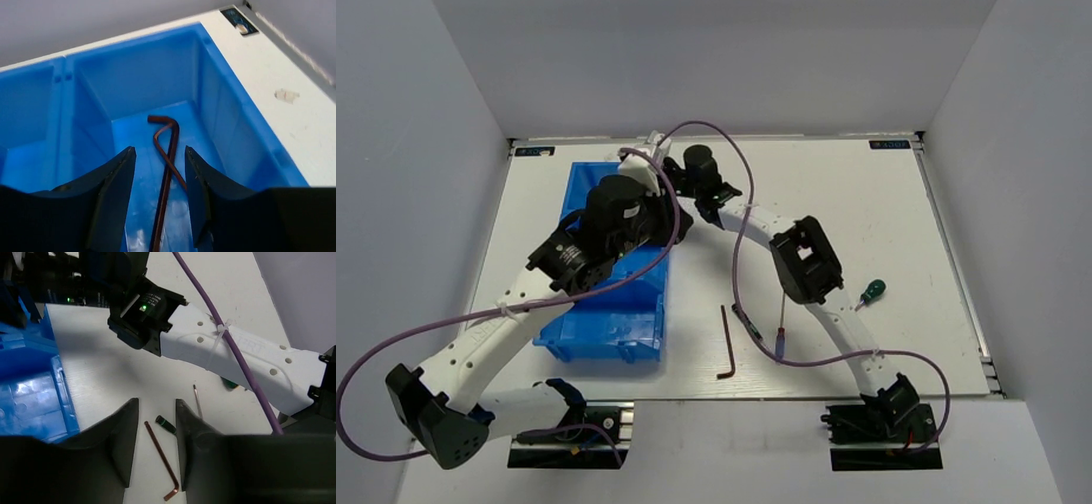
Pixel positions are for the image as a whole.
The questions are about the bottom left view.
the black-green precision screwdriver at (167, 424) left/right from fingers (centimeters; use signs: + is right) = 1.1
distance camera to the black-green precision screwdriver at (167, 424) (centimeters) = 43.2
